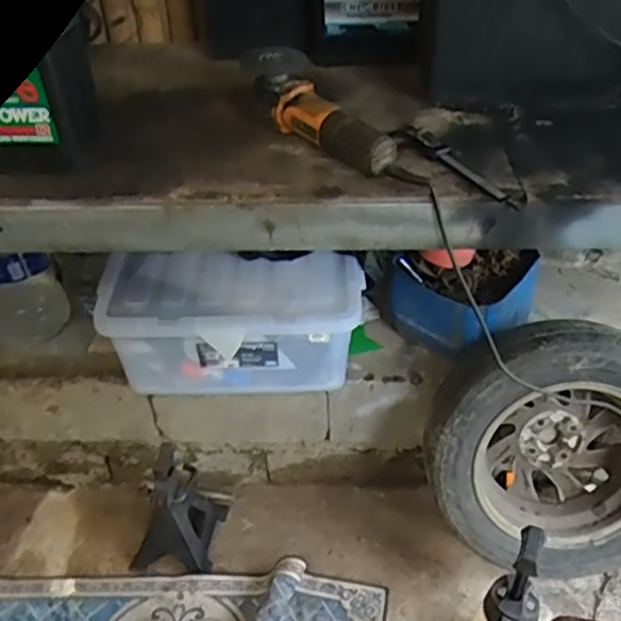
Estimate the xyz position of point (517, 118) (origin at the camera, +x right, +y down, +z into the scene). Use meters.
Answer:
(0.319, -0.296, 1.003)

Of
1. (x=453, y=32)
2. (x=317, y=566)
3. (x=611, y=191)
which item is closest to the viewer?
(x=611, y=191)

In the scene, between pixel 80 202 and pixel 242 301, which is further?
pixel 242 301

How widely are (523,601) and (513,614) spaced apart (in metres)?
0.033

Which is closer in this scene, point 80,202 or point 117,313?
point 80,202

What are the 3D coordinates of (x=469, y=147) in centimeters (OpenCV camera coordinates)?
(22.6, -23.2, 92.2)

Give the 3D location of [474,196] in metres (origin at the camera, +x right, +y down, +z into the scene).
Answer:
(0.214, -0.149, 0.844)

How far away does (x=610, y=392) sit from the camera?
126.8cm

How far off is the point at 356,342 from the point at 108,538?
774 mm

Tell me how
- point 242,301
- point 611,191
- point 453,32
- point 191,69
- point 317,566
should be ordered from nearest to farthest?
point 611,191 → point 453,32 → point 191,69 → point 242,301 → point 317,566

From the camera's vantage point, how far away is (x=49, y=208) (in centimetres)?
87.2

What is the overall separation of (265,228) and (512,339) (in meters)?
0.658

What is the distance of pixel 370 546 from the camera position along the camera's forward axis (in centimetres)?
156.6

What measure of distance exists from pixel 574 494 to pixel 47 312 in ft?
4.278

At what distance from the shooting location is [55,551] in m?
1.580

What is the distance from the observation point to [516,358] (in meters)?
1.257

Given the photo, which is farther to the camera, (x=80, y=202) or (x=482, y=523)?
(x=482, y=523)

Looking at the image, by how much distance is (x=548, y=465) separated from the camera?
4.838 ft

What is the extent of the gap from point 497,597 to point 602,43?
951 millimetres

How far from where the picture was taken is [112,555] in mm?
1556

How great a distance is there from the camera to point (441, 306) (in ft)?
4.636

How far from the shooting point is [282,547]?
159.3 centimetres

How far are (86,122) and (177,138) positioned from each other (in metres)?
0.127
